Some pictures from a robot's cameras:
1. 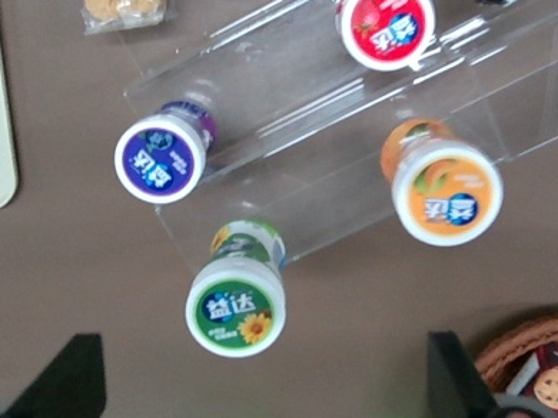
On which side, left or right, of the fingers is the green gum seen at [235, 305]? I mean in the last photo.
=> left
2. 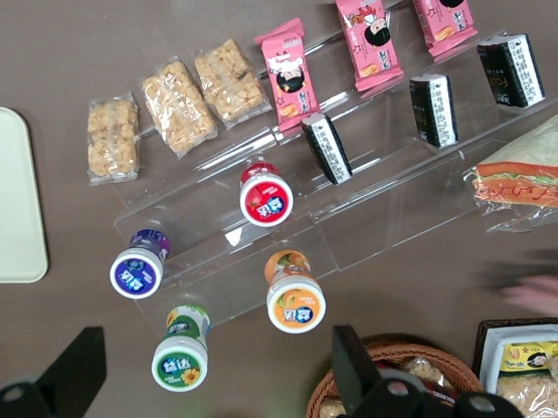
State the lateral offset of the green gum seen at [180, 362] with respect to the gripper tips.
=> left by 56 millimeters
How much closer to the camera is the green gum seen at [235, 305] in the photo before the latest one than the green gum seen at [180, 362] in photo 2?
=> 77 millimeters
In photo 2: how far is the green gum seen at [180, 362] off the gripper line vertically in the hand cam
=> down by 137 millimeters
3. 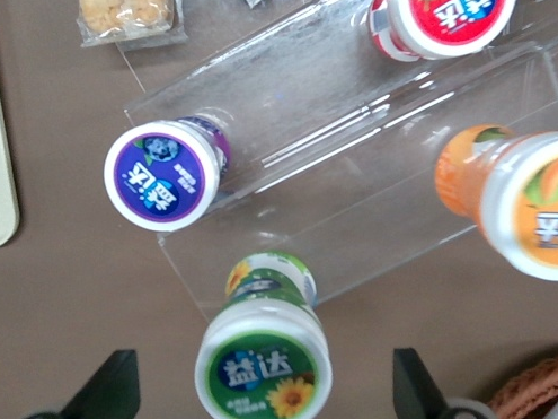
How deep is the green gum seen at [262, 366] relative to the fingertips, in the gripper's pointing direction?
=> ~12 millimeters
